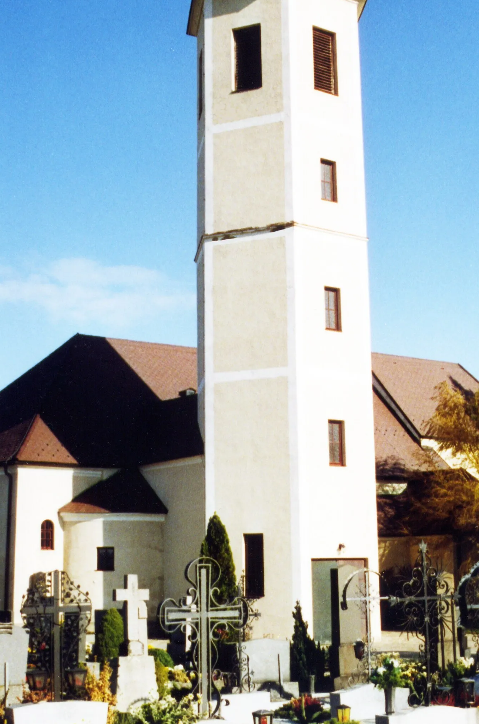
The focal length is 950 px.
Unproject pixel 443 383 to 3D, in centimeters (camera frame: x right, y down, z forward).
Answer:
(684, 71, 3204)

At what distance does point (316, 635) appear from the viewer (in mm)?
22987

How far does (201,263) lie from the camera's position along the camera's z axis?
25.8 m

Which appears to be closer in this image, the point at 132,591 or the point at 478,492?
the point at 132,591

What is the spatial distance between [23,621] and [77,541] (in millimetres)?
9514

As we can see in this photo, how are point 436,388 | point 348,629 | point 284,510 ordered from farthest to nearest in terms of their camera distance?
1. point 436,388
2. point 284,510
3. point 348,629

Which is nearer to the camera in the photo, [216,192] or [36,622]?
[36,622]

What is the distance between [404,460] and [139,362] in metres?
9.77

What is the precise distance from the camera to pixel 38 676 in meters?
15.3

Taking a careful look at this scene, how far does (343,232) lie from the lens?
2524cm

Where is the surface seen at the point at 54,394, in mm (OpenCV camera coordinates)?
(-5898, 1046, 30479)

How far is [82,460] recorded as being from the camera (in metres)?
28.6

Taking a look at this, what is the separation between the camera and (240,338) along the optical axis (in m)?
24.5

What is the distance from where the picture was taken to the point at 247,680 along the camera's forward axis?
695 inches

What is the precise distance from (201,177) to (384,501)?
11.8m

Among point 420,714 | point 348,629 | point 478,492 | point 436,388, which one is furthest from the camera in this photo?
point 436,388

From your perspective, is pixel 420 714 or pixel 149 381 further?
pixel 149 381

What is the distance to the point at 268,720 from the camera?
11.2 m

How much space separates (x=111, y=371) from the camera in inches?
1280

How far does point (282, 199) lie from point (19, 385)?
12477 mm

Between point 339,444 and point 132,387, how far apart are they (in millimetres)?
10088

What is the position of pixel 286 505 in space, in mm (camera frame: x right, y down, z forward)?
(1142, 3483, 23355)

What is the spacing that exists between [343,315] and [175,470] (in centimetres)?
694
